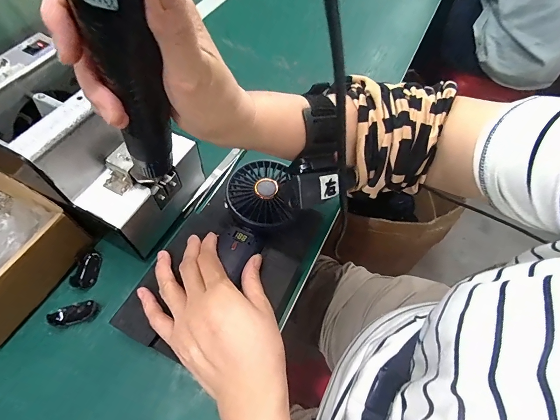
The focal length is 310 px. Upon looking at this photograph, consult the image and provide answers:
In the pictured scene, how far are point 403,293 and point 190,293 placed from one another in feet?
1.264

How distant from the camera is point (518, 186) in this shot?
9.47 inches

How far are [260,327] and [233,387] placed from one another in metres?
0.048

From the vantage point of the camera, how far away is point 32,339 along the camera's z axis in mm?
314

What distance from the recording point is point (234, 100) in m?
0.206

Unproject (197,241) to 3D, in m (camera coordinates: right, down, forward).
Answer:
(-0.086, 0.033, 0.323)

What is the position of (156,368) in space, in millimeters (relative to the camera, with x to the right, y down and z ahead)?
(-123, 158, 312)

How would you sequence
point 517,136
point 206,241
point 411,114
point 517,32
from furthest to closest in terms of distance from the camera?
point 517,32 → point 206,241 → point 411,114 → point 517,136

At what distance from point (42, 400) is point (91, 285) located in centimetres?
11.1

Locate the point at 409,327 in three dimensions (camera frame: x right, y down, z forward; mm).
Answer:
(150, 137, 363)

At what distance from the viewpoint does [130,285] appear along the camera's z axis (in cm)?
34.9

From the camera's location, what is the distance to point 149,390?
303mm

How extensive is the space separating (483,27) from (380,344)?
3.212 feet

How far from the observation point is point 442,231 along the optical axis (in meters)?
0.786

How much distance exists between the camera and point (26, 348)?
1.021ft

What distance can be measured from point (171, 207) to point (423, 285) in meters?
0.431

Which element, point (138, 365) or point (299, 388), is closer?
point (138, 365)

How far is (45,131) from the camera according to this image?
259 millimetres

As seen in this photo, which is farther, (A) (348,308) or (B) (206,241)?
(A) (348,308)

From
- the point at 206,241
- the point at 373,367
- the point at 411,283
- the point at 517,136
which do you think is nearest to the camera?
the point at 517,136

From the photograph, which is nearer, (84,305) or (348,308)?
(84,305)

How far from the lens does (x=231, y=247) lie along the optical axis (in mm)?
318

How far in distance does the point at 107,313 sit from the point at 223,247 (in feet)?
0.478
